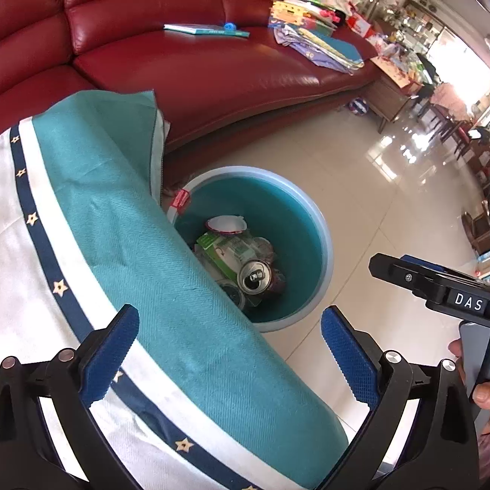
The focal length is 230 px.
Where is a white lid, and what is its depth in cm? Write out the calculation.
Location: (226, 224)
Opposite edges: (206, 223), (247, 225)
Apparent span = √((247 − 206)² + (225 − 223)²) = 41 px
True span ≈ 7.5 cm
Depth = focal length × true span / apparent span = 230 × 7.5 / 41 = 42.1 cm
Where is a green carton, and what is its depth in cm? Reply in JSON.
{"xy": [220, 249], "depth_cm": 42.0}
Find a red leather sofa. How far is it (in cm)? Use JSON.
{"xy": [198, 75], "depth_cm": 45.8}
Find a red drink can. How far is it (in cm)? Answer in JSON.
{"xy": [258, 277], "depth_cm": 33.8}
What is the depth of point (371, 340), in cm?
7.6
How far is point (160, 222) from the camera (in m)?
0.213
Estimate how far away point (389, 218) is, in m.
1.010
